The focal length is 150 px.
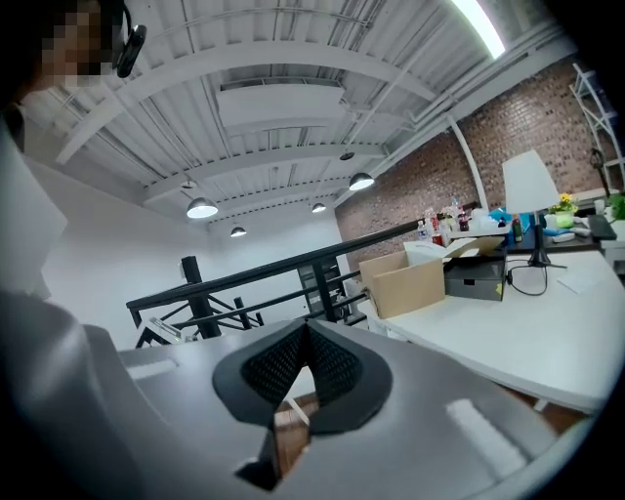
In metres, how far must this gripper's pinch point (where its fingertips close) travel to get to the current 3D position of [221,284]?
0.886

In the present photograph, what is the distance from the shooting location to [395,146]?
288.1 centimetres

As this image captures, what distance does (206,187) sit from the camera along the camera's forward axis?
2972 millimetres

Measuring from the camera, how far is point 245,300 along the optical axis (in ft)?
17.196

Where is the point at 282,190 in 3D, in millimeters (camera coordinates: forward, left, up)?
(4400, 838, 1719)

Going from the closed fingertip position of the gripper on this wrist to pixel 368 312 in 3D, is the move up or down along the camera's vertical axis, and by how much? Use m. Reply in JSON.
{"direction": "down", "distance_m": 0.181}

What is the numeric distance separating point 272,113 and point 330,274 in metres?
5.915

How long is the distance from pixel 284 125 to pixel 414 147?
2.688 meters

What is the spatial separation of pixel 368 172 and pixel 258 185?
3.246m

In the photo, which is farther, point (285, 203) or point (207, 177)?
point (285, 203)

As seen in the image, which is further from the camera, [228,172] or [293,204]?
[293,204]

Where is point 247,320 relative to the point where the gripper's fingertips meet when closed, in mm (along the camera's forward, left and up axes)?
(3093, 1496, -1763)

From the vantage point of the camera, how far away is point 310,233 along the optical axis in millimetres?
5833

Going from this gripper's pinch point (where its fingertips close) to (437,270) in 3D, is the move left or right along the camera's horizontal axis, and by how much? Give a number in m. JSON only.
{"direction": "right", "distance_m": 0.379}

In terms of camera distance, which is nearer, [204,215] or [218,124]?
[218,124]

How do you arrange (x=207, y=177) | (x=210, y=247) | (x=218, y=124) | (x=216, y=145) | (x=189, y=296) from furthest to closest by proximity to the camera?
1. (x=210, y=247)
2. (x=207, y=177)
3. (x=216, y=145)
4. (x=218, y=124)
5. (x=189, y=296)

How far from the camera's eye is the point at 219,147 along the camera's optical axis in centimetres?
199.8

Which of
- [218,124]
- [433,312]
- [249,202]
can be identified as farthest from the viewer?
[249,202]

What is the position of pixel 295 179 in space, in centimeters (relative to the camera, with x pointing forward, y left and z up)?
(410.9, 41.7, 196.6)

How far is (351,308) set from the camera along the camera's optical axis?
6380 millimetres

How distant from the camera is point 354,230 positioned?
5.611m

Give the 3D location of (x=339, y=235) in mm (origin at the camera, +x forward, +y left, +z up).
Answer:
(6176, -1263, 432)

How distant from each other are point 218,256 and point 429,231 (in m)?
5.946

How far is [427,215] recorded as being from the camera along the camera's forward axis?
100.1cm

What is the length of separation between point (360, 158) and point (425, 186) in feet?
6.237

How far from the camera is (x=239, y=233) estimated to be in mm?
4493

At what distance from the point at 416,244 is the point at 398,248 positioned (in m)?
3.619
